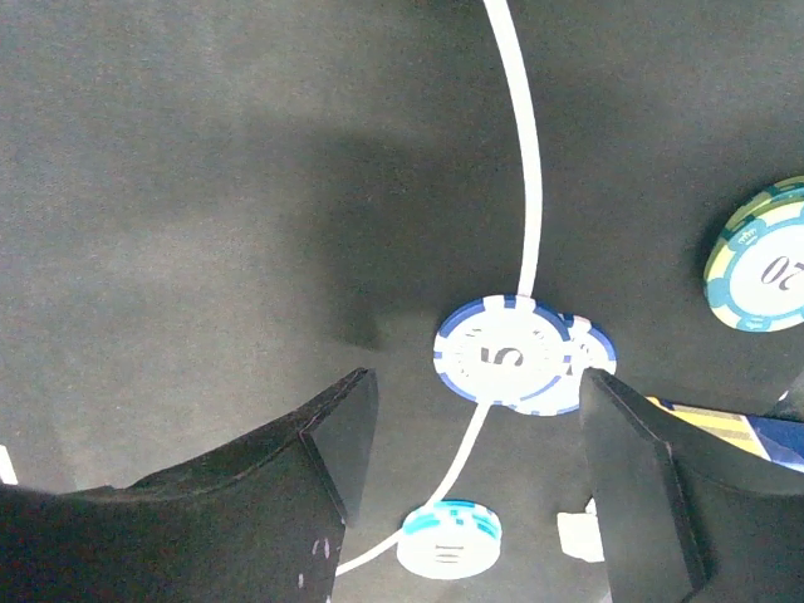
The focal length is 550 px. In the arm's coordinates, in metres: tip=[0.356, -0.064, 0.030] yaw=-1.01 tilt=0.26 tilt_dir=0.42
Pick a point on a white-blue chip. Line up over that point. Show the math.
White-blue chip: pixel (500, 352)
Spot straight below the gripper: (476, 354)
Gap right in the image ~ 0.006 m
Gap up in the image ~ 0.001 m
Image right, in the arm's axes = (cos(yaw), sin(yaw)) = (cos(-1.01), sin(-1.01)) = (0.532, -0.847)
Image up, in the arm's axes = (-sin(yaw), cos(yaw)) = (0.847, 0.532)
Move = gap right * image right + gap up * image up = 0.006 * (0.532, -0.847) + 0.001 * (0.847, 0.532) = (0.004, -0.005) m
New position = tip + move = (0.356, -0.064) + (0.004, -0.005) = (0.360, -0.069) m
Distance to move = sqrt(0.004**2 + (-0.005)**2) = 0.006 m
Lined up to begin with (within 0.02 m)? 0.006 < 0.02, so yes
